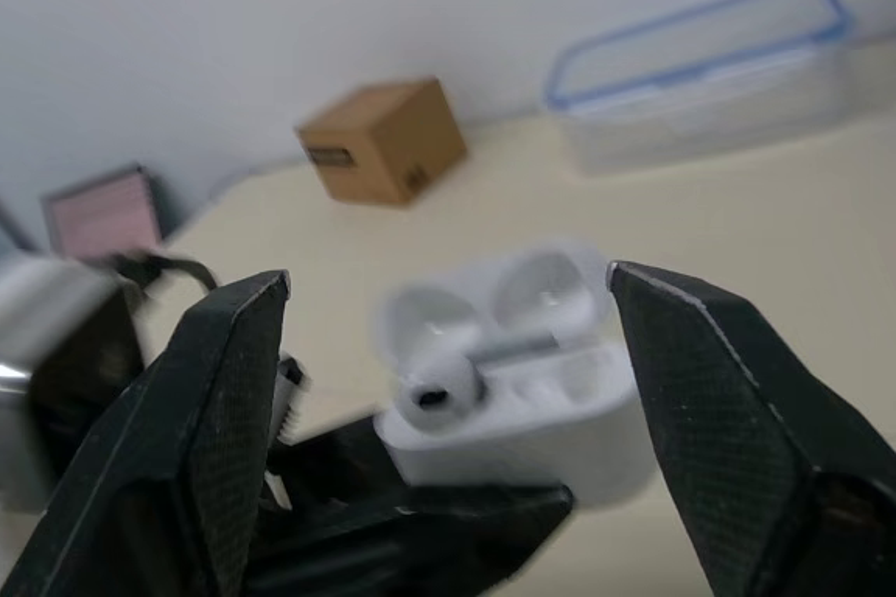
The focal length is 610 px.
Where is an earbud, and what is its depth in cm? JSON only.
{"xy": [441, 394], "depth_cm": 13.6}
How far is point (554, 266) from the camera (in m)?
0.15
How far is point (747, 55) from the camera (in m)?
0.45
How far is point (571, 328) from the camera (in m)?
0.14
